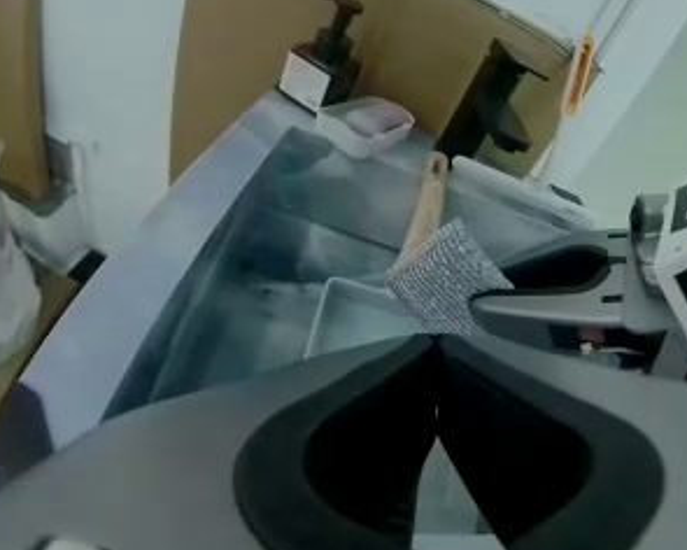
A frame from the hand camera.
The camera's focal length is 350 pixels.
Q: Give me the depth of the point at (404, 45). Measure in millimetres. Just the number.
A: 396
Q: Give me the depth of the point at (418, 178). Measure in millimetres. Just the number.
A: 394
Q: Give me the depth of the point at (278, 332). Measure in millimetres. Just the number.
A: 377
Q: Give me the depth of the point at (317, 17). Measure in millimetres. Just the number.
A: 393
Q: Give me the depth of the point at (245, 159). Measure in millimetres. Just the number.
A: 318
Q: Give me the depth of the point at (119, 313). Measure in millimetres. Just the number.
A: 208
